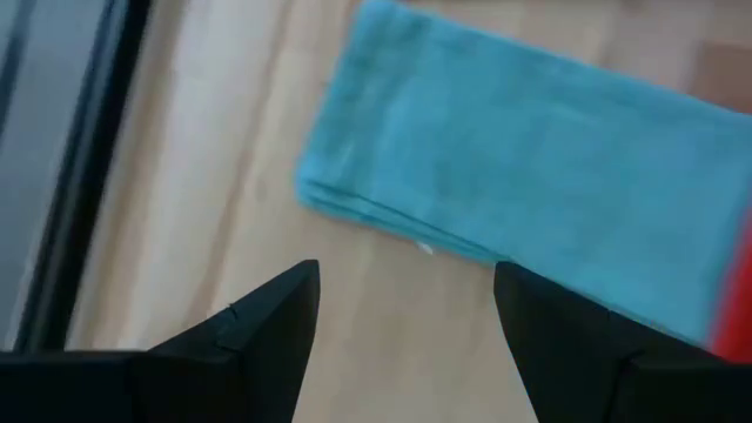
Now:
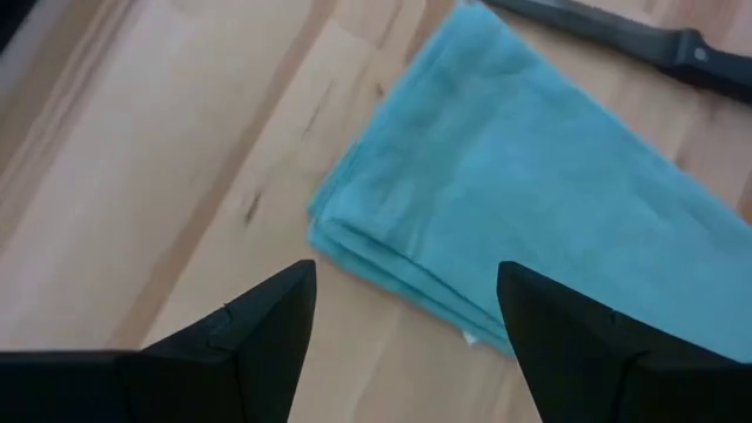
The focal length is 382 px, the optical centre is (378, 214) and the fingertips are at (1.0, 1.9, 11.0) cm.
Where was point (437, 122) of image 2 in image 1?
[364, 93]
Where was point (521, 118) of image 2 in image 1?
[429, 69]
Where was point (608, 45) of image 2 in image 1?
out of view
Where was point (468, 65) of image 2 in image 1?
[377, 43]
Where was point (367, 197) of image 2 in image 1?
[325, 160]
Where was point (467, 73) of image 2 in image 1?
[378, 49]
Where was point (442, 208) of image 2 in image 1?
[381, 155]
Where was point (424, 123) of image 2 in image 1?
[354, 97]
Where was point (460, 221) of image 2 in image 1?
[397, 161]
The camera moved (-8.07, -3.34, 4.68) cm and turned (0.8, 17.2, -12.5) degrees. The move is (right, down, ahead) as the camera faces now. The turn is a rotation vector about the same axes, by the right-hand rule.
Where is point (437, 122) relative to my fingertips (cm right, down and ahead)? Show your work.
Same point in image 1: (364, 93)
Lens distortion: small
With the camera's turn undone = (364, 93) rotated by (-0.8, -17.2, 12.5) degrees = (274, 80)
Parallax in x = 274 − 437 = -163 px
Pixels from centre = 274 − 378 = -104 px
Depth = (focal length × move right − pixels from centre × move ahead) / parallax = (382 × (-8.07) − (-104) × 4.68) / (-163) = (-3082.74 − (-486.72)) / (-163) = -2596.02 / (-163) = 15.9 cm
Right of the camera = (x − centre x) × depth / focal length = (437 − 378) × 15.9 / 382 = 2.5 cm
Down from the camera = (y − centre y) × depth / focal length = (122 − 214) × 15.9 / 382 = -3.8 cm
From the fingertips = (right, down, depth) − fingertips = (2.5, -3.8, 15.9) − (1.0, 1.9, 11.0) = (1.5, -5.7, 4.9) cm
Is that point where the fingertips would close? no
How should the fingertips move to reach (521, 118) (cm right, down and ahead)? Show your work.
Same point in image 1: (429, 69)
Lens distortion: small
With the camera's turn undone = (429, 69) rotated by (-0.8, -17.2, 12.5) degrees = (344, 78)
Parallax in x = 344 − 521 = -177 px
Pixels from centre = 344 − 378 = -34 px
Depth = (focal length × move right − pixels from centre × move ahead) / parallax = (382 × (-8.07) − (-34) × 4.68) / (-177) = (-3082.74 − (-159.12)) / (-177) = -2923.62 / (-177) = 16.5 cm
Right of the camera = (x − centre x) × depth / focal length = (521 − 378) × 16.5 / 382 = 6.2 cm
Down from the camera = (y − centre y) × depth / focal length = (118 − 214) × 16.5 / 382 = -4.1 cm
From the fingertips = (right, down, depth) − fingertips = (6.2, -4.1, 16.5) − (1.0, 1.9, 11.0) = (5.2, -6.0, 5.5) cm
Is that point where the fingertips would close? no
